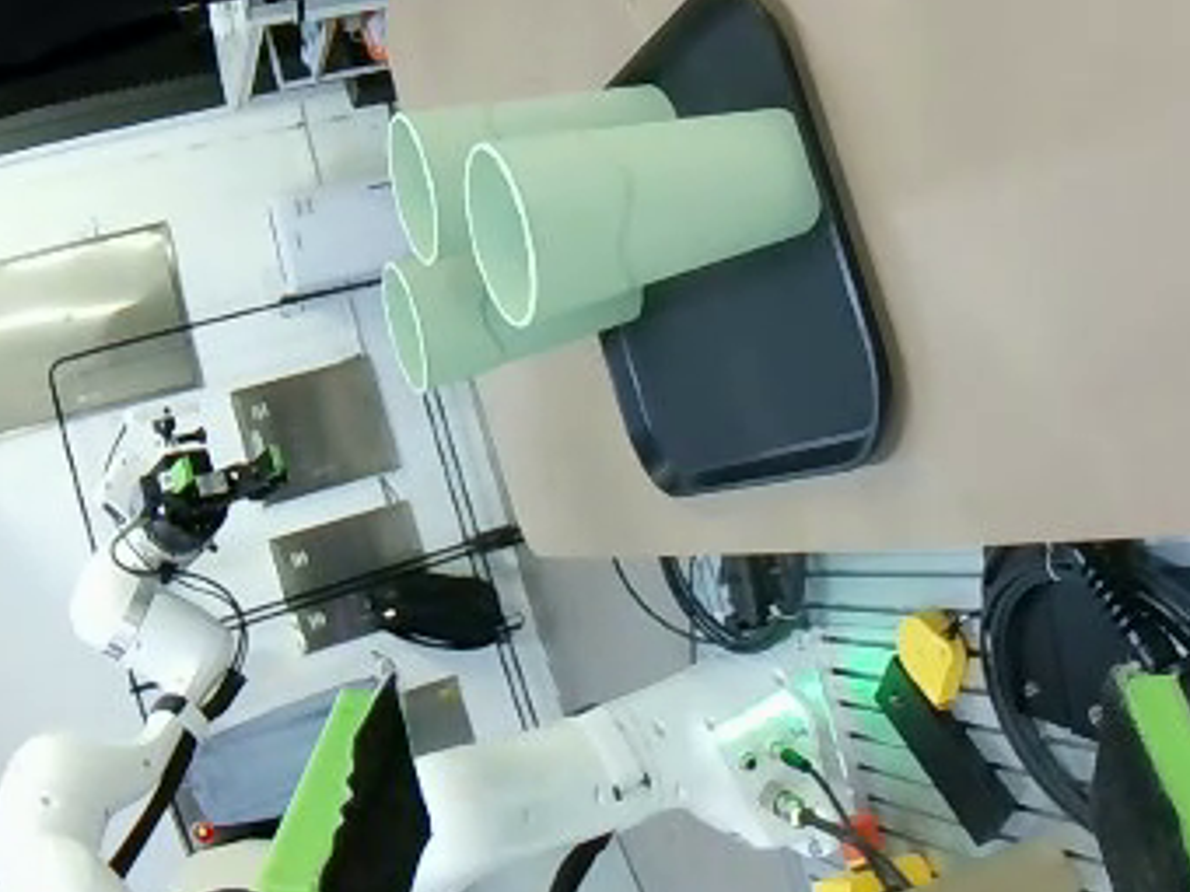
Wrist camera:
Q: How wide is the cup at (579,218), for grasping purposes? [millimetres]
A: ~73 mm
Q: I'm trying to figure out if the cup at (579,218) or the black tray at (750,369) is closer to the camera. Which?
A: The cup
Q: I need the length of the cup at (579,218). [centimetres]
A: ~16.7 cm
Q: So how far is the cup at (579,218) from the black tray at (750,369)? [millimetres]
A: ~214 mm
